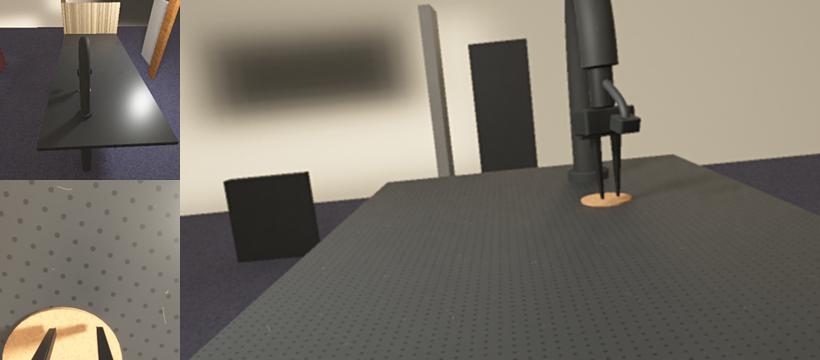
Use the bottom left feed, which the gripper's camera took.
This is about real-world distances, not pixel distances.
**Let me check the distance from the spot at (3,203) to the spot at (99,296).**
0.088 m

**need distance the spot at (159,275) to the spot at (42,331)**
0.092 m

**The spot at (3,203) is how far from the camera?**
0.123 m

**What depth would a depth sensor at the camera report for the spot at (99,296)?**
0.138 m

